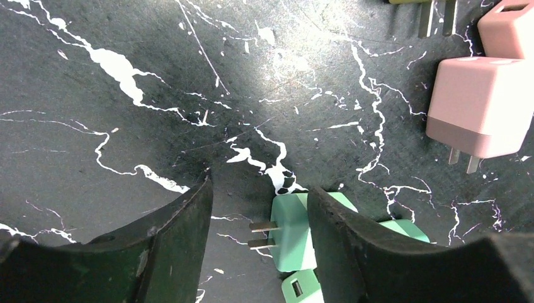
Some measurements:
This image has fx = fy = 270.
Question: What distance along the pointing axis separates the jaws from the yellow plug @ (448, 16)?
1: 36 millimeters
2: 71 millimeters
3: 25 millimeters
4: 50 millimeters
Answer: 4

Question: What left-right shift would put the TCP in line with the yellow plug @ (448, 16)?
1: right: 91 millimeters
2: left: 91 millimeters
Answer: 1

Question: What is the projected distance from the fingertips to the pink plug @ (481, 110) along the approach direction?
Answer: 18 millimeters

